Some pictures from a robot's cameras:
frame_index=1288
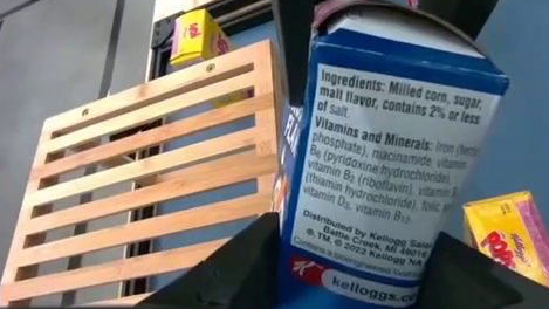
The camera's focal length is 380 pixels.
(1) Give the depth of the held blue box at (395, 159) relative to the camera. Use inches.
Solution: 2.7 inches
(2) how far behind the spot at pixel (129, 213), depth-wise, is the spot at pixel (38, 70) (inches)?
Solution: 90.8 inches
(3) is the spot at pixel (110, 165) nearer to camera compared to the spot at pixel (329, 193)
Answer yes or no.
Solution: no
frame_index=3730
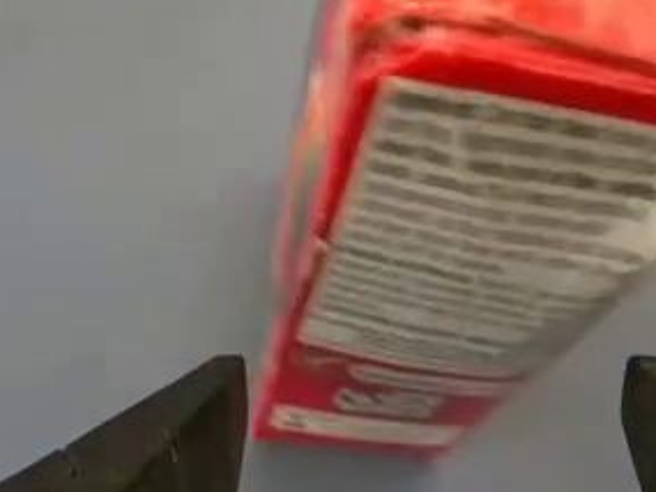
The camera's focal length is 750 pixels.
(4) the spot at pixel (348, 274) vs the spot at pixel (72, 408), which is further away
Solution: the spot at pixel (72, 408)
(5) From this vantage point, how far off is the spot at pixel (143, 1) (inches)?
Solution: 8.4 inches
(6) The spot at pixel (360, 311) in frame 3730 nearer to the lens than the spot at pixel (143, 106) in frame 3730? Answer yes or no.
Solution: yes
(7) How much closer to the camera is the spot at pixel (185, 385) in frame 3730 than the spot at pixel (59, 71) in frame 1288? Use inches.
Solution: 95.2 inches
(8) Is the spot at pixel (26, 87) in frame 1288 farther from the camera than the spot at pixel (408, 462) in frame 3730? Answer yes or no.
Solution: yes
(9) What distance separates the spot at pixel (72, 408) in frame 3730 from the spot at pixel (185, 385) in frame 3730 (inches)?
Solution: 3.0 inches
